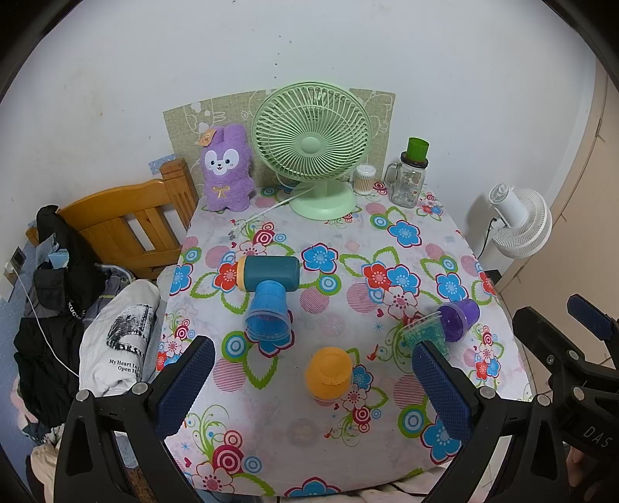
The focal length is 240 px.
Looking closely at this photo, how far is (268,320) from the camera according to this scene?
1.278 feet

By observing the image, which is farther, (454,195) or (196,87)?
(454,195)

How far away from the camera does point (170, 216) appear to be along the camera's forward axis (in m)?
0.673

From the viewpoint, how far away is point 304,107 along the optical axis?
1.055 ft

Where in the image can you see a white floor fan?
[518,221]

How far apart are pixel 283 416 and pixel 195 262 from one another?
0.368 m

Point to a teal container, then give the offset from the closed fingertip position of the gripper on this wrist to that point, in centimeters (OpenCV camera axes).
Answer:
[271,273], offset (-6.9, -2.9, 27.5)

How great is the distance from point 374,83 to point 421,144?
0.200 meters

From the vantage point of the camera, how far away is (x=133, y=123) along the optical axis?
1.348 ft

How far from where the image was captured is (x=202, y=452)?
258mm

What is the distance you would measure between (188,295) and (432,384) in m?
0.463

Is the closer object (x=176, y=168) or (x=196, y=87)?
(x=196, y=87)

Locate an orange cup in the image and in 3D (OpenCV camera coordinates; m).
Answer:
[329, 373], at (0.022, 0.129, 0.275)

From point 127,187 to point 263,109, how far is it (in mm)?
503

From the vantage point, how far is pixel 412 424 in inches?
11.36

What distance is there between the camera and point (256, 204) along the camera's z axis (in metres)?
0.609

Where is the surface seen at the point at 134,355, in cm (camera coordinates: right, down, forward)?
(-42.4, 20.3, 42.3)

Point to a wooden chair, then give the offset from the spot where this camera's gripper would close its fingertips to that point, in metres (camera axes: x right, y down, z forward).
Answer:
(128, 224), offset (-0.651, -0.194, 0.518)

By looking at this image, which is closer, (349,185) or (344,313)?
(344,313)

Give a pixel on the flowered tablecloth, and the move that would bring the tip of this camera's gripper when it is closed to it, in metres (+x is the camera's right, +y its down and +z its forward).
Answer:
[348,248], offset (0.080, -0.081, 0.379)

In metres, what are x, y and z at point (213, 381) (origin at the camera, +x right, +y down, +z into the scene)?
(-0.161, 0.183, 0.335)

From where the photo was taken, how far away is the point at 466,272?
0.466 m

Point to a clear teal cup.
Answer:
(422, 333)
